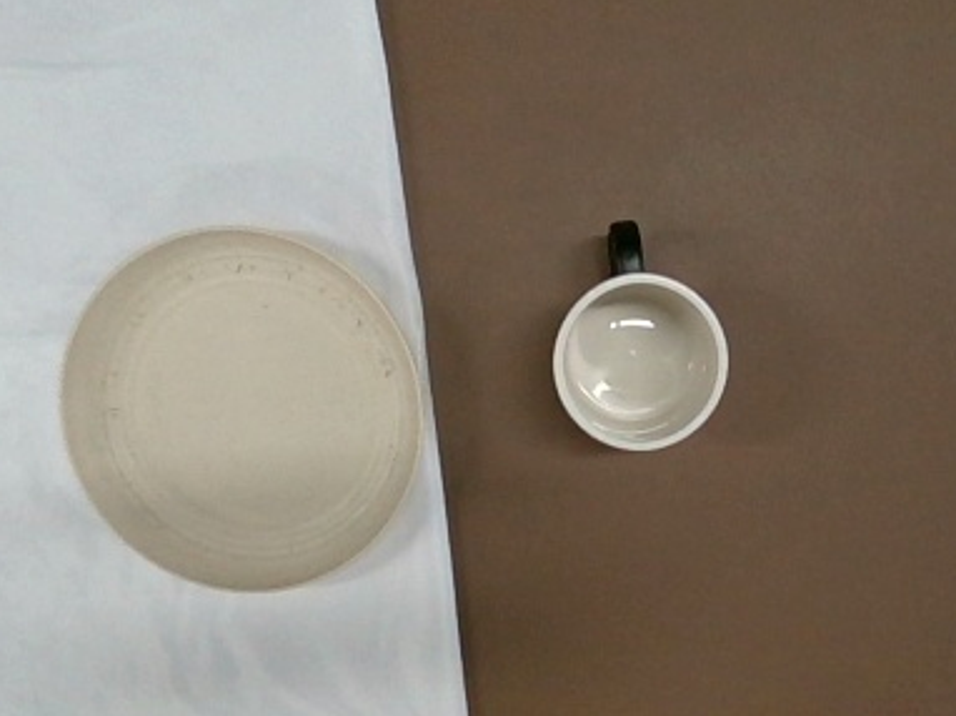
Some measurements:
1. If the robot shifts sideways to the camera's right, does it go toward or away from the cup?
toward
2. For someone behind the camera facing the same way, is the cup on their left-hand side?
no
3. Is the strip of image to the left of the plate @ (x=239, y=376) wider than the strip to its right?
no
